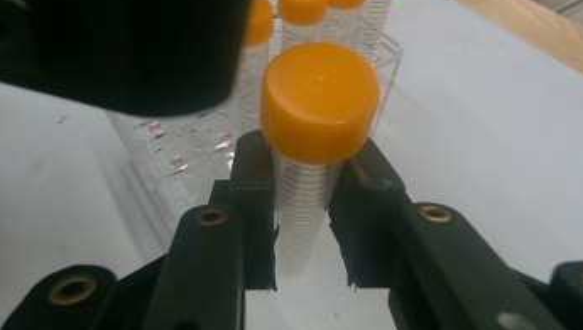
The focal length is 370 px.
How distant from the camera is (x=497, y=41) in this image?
32.9 cm

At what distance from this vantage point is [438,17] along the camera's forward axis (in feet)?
1.140

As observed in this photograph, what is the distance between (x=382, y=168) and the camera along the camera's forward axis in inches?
3.30

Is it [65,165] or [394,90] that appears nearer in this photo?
[65,165]

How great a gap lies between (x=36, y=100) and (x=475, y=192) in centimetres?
32.0

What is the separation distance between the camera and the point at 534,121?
277 millimetres

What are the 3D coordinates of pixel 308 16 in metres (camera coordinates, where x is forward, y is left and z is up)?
(0.150, -0.007, 0.061)

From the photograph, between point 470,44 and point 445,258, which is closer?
point 445,258

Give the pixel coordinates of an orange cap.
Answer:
(315, 131)

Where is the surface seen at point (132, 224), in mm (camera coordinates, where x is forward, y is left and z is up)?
(217, 96, -36)

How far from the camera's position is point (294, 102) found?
0.060 metres

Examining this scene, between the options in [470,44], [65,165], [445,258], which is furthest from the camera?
[470,44]

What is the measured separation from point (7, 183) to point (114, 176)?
0.068 meters

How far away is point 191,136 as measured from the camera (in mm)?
171

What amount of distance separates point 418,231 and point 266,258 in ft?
0.102

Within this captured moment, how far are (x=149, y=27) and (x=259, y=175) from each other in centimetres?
5.0

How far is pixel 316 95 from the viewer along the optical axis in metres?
0.061

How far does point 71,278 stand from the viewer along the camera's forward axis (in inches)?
2.32
